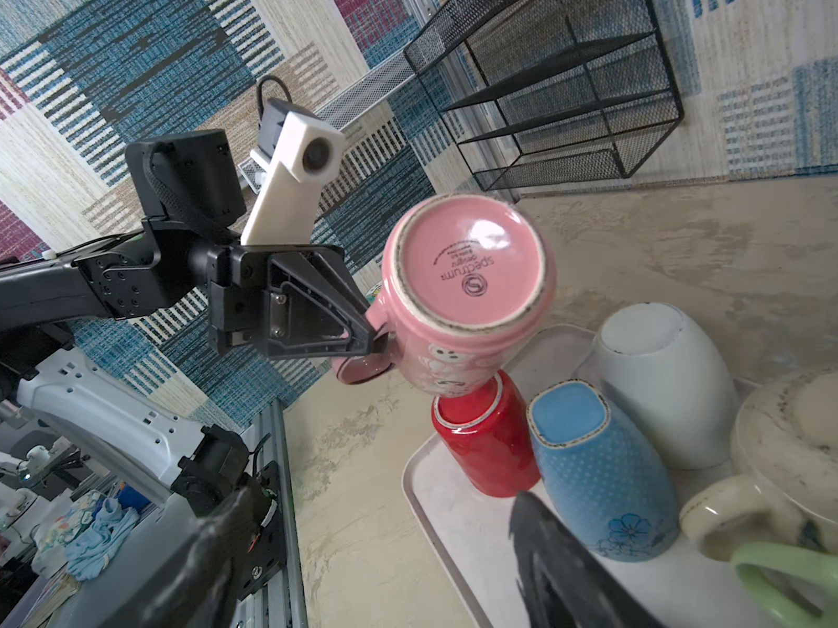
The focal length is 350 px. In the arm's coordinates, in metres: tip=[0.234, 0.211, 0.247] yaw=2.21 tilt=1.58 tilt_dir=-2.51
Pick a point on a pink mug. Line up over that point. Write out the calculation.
Pink mug: at (459, 306)
Where the gripper would land: below the image
Error right in the image ≈ 0.037 m
Error up in the image ≈ 0.097 m
Image right, in the arm's axes = (cos(yaw), sin(yaw)) = (cos(2.21), sin(2.21)) = (-0.597, 0.803)
Image up, in the arm's axes = (-sin(yaw), cos(yaw)) = (-0.803, -0.597)
Move = error right * image right + error up * image up = 0.037 * (-0.597, 0.803) + 0.097 * (-0.803, -0.597) = (-0.100, -0.028) m
New position = tip + move = (0.234, 0.211) + (-0.100, -0.028) = (0.134, 0.183) m
Distance to move = sqrt((-0.100)^2 + (-0.028)^2) = 0.104 m
Already lined up (within 0.02 m)? 0.104 >= 0.02, so no
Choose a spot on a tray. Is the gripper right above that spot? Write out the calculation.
Tray: at (686, 587)
Where the gripper would land: below the image
Error right in the image ≈ 0.073 m
Error up in the image ≈ 0.068 m
Image right, in the arm's axes = (cos(yaw), sin(yaw)) = (cos(2.21), sin(2.21)) = (-0.597, 0.803)
Image up, in the arm's axes = (-sin(yaw), cos(yaw)) = (-0.803, -0.597)
Move = error right * image right + error up * image up = 0.073 * (-0.597, 0.803) + 0.068 * (-0.803, -0.597) = (-0.098, 0.018) m
New position = tip + move = (0.234, 0.211) + (-0.098, 0.018) = (0.136, 0.229) m
Distance to move = sqrt((-0.098)^2 + 0.018^2) = 0.100 m
Lined up (within 0.02 m)? 0.100 >= 0.02, so no
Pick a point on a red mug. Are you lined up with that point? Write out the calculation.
Red mug: at (480, 422)
Where the gripper would land: below the image
Error right in the image ≈ -0.001 m
Error up in the image ≈ 0.170 m
Image right, in the arm's axes = (cos(yaw), sin(yaw)) = (cos(2.21), sin(2.21)) = (-0.597, 0.803)
Image up, in the arm's axes = (-sin(yaw), cos(yaw)) = (-0.803, -0.597)
Move = error right * image right + error up * image up = -0.001 * (-0.597, 0.803) + 0.170 * (-0.803, -0.597) = (-0.136, -0.102) m
New position = tip + move = (0.234, 0.211) + (-0.136, -0.102) = (0.098, 0.109) m
Distance to move = sqrt((-0.136)^2 + (-0.102)^2) = 0.170 m
Lined up (within 0.02 m)? 0.170 >= 0.02, so no
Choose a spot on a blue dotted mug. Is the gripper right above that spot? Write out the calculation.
Blue dotted mug: at (609, 487)
Where the gripper would land: below the image
Error right in the image ≈ 0.061 m
Error up in the image ≈ 0.093 m
Image right, in the arm's axes = (cos(yaw), sin(yaw)) = (cos(2.21), sin(2.21)) = (-0.597, 0.803)
Image up, in the arm's axes = (-sin(yaw), cos(yaw)) = (-0.803, -0.597)
Move = error right * image right + error up * image up = 0.061 * (-0.597, 0.803) + 0.093 * (-0.803, -0.597) = (-0.111, -0.007) m
New position = tip + move = (0.234, 0.211) + (-0.111, -0.007) = (0.123, 0.204) m
Distance to move = sqrt((-0.111)^2 + (-0.007)^2) = 0.111 m
Lined up (within 0.02 m)? 0.111 >= 0.02, so no
